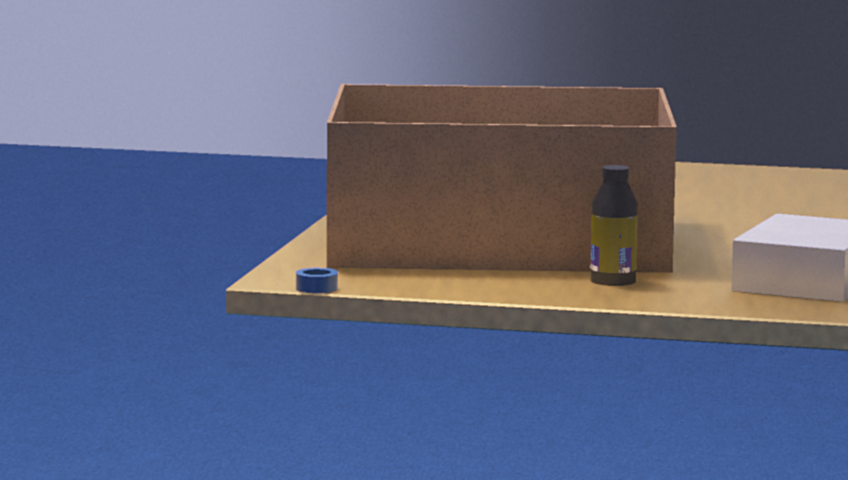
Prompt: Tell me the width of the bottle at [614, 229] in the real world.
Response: 0.05 meters

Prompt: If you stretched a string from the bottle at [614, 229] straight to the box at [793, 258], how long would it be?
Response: 0.20 meters

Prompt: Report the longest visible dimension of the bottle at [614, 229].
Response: 0.14 meters

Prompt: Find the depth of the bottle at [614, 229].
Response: 3.33 meters

